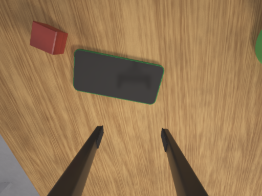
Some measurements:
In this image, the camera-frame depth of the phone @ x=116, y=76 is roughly 22.9 centimeters.
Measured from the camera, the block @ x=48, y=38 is 18.5 centimeters away.
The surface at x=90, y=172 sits 33.2 centimeters from the camera.
